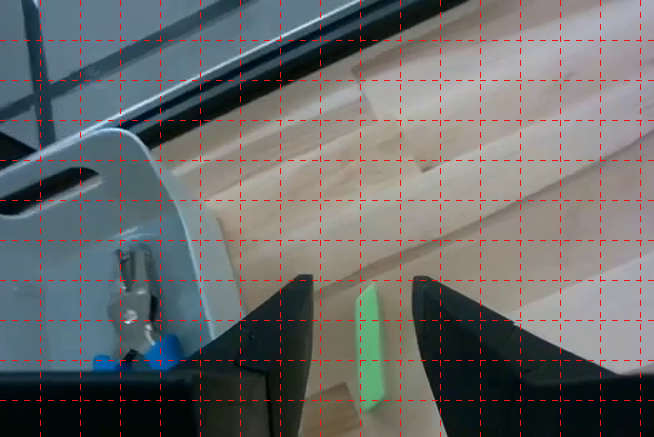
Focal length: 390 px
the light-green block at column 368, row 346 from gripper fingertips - 94 mm
